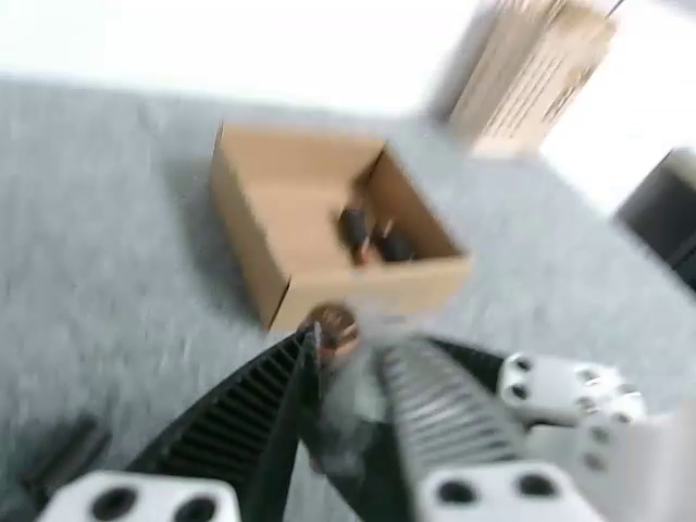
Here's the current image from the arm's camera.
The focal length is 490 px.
Question: In this picture, how far from the camera is the surface at x=183, y=480? In cm, please. Round it.
Answer: 8

Question: What's the depth to the surface at x=200, y=110? In cm, please. Round it.
Answer: 44

Question: What distance is the surface at x=215, y=263 from the camera at? In cm, please. Round it.
Answer: 33

Question: What's the distance from my viewpoint to the surface at x=344, y=393? In cm, please. Round it.
Answer: 11

Question: Estimate the extra distance from the camera to the surface at x=181, y=199 compared with the surface at x=115, y=369. In cm, please. Round it.
Answer: 10

Question: Distance of the surface at x=365, y=238 from the lens? In cm, please. Round it.
Answer: 39

